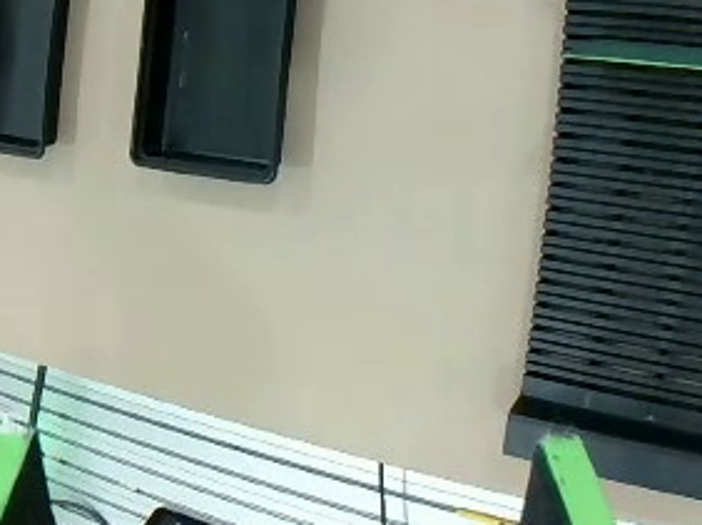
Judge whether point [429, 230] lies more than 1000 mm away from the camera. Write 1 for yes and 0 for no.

0

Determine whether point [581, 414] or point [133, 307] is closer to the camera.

Point [581, 414] is closer.

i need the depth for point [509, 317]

About 613 mm from the camera.

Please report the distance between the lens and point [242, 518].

About 904 mm from the camera.

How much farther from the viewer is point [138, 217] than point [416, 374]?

103 mm more distance.

